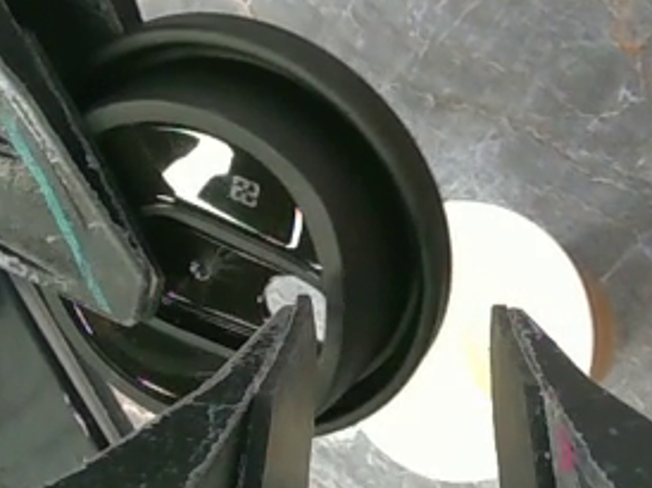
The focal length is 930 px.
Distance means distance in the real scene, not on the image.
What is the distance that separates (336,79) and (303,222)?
0.084ft

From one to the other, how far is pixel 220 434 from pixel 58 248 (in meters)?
0.089

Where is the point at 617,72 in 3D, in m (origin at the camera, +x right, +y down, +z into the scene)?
(0.119, -0.070, 0.367)

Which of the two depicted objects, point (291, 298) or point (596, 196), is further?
point (596, 196)

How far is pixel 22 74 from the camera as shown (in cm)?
16.1

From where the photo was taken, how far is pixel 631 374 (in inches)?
14.04

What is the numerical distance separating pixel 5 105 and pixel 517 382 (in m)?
0.102

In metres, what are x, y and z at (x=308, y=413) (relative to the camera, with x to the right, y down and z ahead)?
(-0.002, 0.024, 0.135)

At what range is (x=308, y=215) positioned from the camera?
157 mm

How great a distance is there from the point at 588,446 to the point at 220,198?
96 millimetres

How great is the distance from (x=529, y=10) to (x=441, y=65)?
4.5cm

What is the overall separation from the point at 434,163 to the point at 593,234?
0.255 feet

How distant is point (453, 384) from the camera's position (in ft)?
1.012

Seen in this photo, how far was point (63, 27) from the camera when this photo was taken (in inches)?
7.36

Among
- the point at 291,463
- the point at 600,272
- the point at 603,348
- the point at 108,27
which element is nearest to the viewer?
the point at 291,463

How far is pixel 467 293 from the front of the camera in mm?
305

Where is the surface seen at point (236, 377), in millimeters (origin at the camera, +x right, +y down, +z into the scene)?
(-10, 16, 112)

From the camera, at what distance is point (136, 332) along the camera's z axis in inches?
7.28

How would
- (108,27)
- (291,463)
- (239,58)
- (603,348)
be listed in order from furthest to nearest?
(603,348), (108,27), (239,58), (291,463)

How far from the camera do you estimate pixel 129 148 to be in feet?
0.562

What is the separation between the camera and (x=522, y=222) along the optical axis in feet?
0.947

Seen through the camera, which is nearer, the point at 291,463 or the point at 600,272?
the point at 291,463
